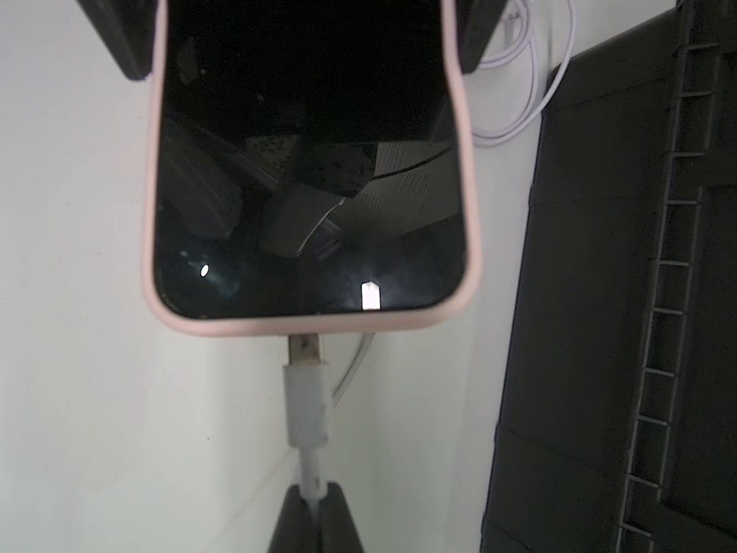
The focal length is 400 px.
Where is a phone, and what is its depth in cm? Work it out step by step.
Position in the image: (312, 210)
Endpoints: (150, 131), (470, 131)
Size in the image = 470 - 150 = 320 px
True size: about 7.1 cm
Distance = focal length * true size / size in the image = 400 * 7.1 / 320 = 8.9 cm
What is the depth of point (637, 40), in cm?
26.6
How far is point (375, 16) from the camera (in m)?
0.092
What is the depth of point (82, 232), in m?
0.189
